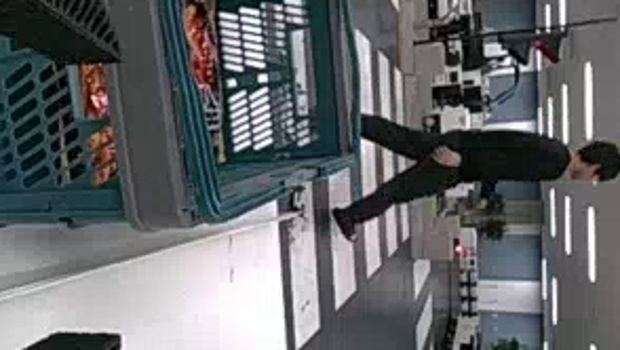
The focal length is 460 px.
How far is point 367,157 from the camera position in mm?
4373

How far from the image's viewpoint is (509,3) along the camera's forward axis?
11.099m

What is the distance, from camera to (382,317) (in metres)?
4.657

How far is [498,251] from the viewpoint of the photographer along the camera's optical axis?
12.273 meters

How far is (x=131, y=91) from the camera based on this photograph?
0.667 feet

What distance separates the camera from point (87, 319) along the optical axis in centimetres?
33.7

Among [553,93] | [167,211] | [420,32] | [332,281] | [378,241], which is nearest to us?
[167,211]

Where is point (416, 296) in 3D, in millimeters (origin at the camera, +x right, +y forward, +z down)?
(1584, 6794, 1818)

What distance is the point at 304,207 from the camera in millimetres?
2773

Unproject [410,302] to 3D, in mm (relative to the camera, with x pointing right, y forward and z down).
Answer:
(1371, 6245, 1760)

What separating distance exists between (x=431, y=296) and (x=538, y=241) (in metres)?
5.082

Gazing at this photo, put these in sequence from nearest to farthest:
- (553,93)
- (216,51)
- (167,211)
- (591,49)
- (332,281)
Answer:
(167,211), (216,51), (332,281), (591,49), (553,93)

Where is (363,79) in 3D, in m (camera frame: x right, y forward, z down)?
(0.493, 4.304, -0.884)

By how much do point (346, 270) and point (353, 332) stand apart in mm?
530

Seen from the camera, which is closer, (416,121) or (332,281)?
(332,281)

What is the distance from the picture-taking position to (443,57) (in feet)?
21.414

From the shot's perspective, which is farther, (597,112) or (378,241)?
(597,112)

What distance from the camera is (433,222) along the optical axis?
7.493 meters

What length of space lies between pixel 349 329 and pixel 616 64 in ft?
17.150

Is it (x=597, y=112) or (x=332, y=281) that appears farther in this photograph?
(x=597, y=112)

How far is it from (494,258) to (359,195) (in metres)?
9.680

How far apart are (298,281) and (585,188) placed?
7.299m

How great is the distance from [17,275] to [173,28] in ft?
0.647
